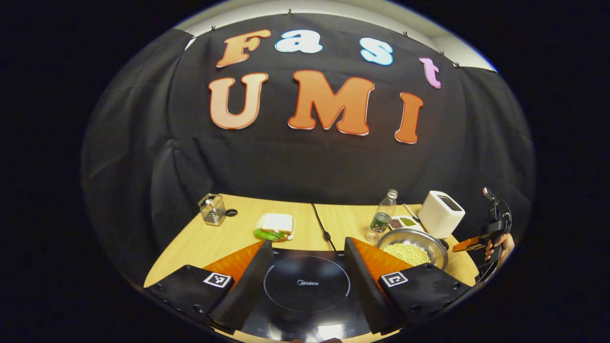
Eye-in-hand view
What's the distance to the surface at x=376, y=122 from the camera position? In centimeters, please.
Looks like 52.9 centimeters.
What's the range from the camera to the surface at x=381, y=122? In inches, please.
About 20.7 inches from the camera.
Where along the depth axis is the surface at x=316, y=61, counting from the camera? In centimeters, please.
I'd say 44.3 centimeters.
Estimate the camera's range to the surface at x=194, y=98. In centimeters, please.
Estimated at 50.7 centimeters.
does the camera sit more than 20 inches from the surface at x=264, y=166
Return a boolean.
true
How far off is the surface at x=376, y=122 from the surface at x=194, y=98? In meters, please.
Estimated: 0.836 meters.
